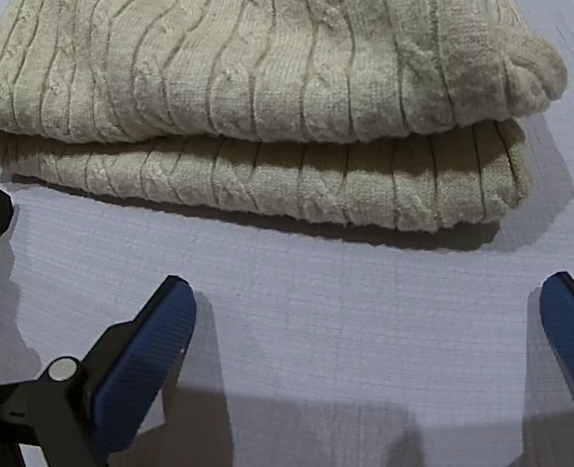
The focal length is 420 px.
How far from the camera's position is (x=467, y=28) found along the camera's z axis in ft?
0.252

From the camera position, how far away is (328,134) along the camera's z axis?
10.2 cm

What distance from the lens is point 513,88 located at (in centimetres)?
7.9

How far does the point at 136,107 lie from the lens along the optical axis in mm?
120

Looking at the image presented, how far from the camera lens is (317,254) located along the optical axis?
123 millimetres

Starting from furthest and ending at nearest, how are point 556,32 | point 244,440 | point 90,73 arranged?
point 556,32
point 90,73
point 244,440

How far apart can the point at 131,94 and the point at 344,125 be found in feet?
0.224

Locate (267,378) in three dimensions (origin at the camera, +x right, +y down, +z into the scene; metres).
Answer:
(-0.007, 0.040, 0.110)

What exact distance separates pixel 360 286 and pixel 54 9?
160 mm

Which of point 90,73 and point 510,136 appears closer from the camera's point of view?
point 510,136

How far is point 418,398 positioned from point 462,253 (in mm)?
45

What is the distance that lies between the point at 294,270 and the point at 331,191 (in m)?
0.027

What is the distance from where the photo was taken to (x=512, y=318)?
102mm

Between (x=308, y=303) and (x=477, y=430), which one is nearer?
(x=477, y=430)

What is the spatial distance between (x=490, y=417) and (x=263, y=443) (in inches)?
2.36

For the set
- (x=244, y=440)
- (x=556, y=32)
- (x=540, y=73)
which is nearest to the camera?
(x=540, y=73)

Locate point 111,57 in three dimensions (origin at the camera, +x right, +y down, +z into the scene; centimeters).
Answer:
(-6.0, -5.4, 11.8)

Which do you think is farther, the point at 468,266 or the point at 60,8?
the point at 60,8

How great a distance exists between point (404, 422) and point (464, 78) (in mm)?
87

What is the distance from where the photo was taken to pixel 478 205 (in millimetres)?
99

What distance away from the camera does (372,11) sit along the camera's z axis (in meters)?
0.089

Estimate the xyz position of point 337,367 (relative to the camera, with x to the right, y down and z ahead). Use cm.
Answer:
(1.2, 3.6, 10.7)

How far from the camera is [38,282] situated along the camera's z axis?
13.5 centimetres
